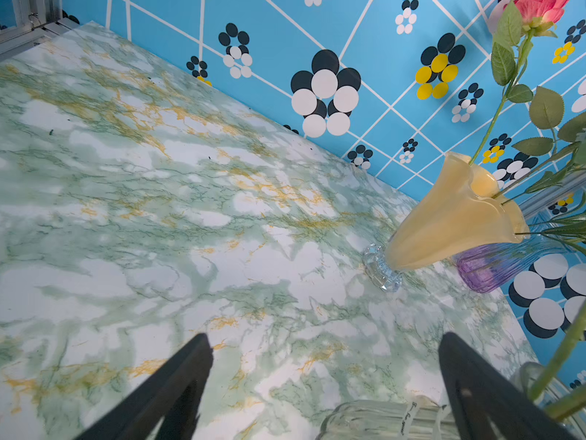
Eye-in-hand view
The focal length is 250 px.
From the viewpoint of this photo, point <287, 373> is 28.8 cm away.
Looking through the camera, point <249, 351> is about 28.3 cm away.
Point <539, 193> is at a depth of 67.8 cm.
In this image, the depth of point <162, 243> is roughly 30.0 cm.
As the crow flies, point <482, 53> to point <539, 193> is 51.5 cm.
Measured in 3D, the distance from point <162, 243> to point <249, 351> is 15.0 cm.
Relative to the camera, point <289, 123> sits at a depth of 56.6 cm.
